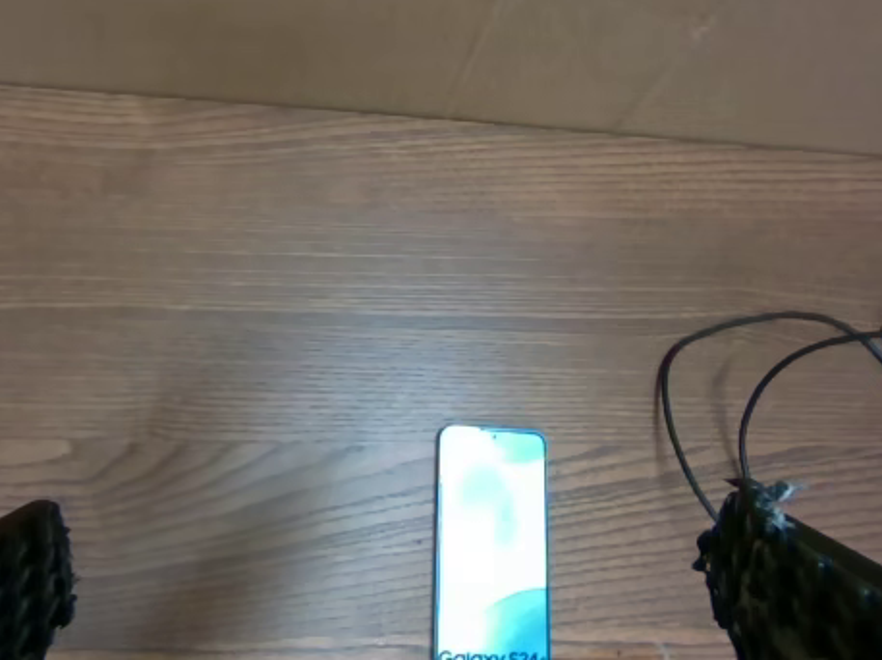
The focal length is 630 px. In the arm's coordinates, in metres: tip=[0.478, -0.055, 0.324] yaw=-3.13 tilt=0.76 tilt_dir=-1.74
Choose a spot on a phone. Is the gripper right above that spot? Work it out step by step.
Phone: pixel (493, 595)
Going straight down, the gripper lands at: (282, 508)
Error right in the image ≈ 0.136 m
Error up in the image ≈ -0.053 m
Image right, in the arm's axes = (cos(yaw), sin(yaw)) = (cos(-3.13), sin(-3.13)) = (-1.000, -0.012)
Image up, in the arm's axes = (-sin(yaw), cos(yaw)) = (0.012, -1.000)
Move = error right · image right + error up · image up = 0.136 · (-1.000, -0.012) + (-0.053) · (0.012, -1.000) = (-0.137, 0.051) m
New position = tip + move = (0.478, -0.055) + (-0.137, 0.051) = (0.341, -0.004) m
Length of the move = √((-0.137)² + 0.051²) = 0.146 m
Lined up (within 0.02 m)? 0.146 ≥ 0.02, so no
